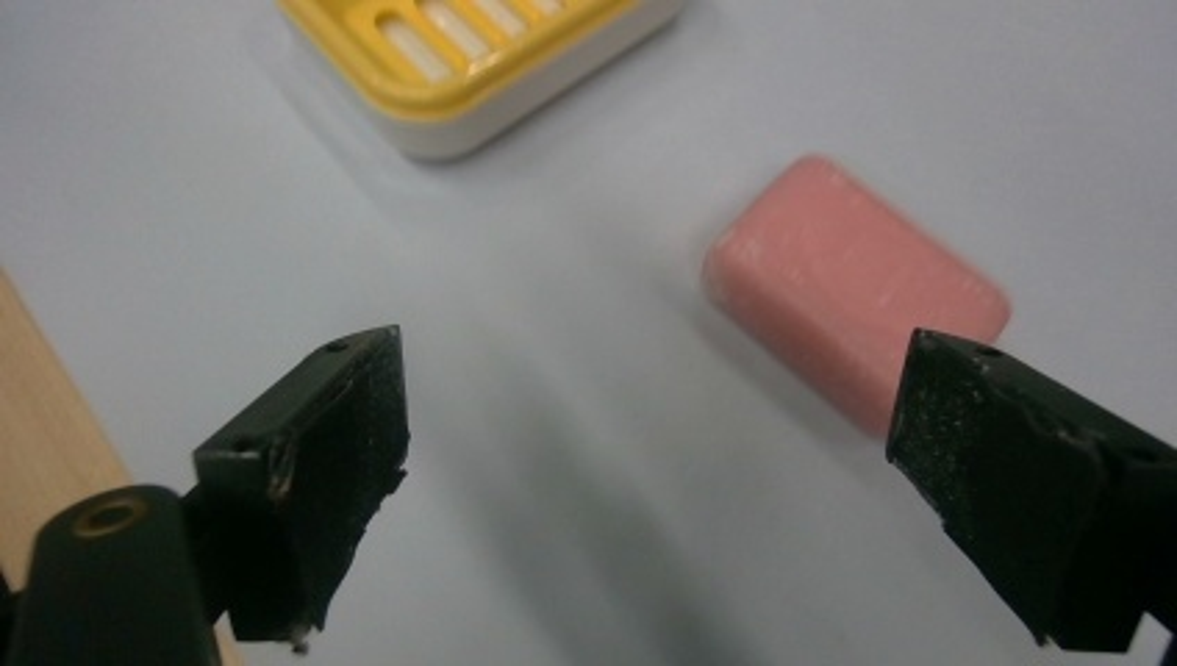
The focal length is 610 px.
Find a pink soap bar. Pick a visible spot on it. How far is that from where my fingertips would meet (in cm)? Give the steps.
Where the fingertips would meet: at (635, 367), depth ≈ 11.2 cm
Pink soap bar: at (828, 273), depth ≈ 16.9 cm
Ahead = object depth - fingertip depth = 16.9 - 11.2 = 5.7 cm
Right of the fingertips ≈ 5.9 cm
Down from the fingertips ≈ -2.3 cm
Straight-line distance = sqrt(ahead^2 + right^2 + down^2) = sqrt(5.7^2 + 5.9^2 + (-2.3)^2) = 8.5 cm
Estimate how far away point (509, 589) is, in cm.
16.5
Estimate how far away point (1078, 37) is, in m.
0.247
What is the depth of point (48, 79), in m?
0.212
